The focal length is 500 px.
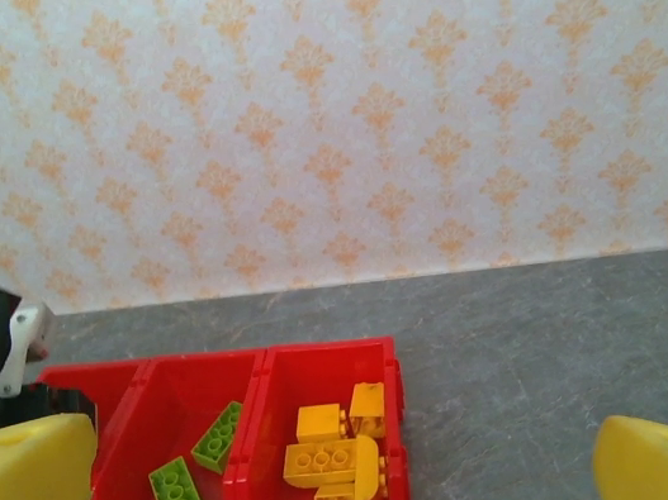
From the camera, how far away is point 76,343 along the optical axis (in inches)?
26.61

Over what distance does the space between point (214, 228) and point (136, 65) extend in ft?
0.723

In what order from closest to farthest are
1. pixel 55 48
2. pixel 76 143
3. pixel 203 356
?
1. pixel 203 356
2. pixel 55 48
3. pixel 76 143

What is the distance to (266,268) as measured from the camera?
2.302ft

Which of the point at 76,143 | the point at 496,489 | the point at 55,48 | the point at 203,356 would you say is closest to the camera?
the point at 496,489

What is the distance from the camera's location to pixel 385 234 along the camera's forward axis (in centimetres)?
66.0

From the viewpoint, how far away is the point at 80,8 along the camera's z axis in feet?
1.769

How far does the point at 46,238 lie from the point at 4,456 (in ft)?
2.384

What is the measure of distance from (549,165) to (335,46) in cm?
29.0

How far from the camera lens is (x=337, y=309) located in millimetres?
629

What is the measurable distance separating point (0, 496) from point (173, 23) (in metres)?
0.563

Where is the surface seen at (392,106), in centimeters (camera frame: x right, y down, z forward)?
(6.7, -16.5, 57.1)

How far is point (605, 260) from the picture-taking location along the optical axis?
0.610 m

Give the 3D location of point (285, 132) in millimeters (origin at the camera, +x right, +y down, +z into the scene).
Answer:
(-58, -141, 597)

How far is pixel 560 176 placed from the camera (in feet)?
1.967

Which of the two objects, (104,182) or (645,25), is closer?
(645,25)

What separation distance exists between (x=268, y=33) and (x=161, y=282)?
386 millimetres

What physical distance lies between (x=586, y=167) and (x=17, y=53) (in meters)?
0.679

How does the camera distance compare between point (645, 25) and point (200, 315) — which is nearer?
point (645, 25)

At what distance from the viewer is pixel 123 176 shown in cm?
64.4

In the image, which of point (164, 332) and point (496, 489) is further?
point (164, 332)

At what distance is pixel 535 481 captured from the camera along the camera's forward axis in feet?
1.298

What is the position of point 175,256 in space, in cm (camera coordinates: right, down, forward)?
(-22.4, 0.9, 70.3)
